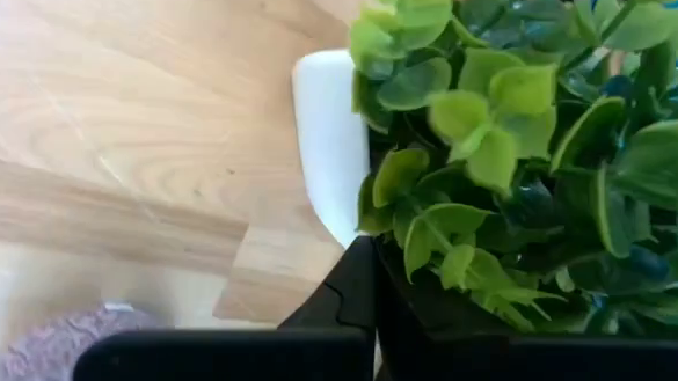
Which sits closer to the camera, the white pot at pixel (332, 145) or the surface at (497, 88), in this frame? the surface at (497, 88)
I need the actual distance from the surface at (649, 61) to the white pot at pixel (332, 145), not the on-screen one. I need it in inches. 4.1 inches
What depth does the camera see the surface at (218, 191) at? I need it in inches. 5.9 inches
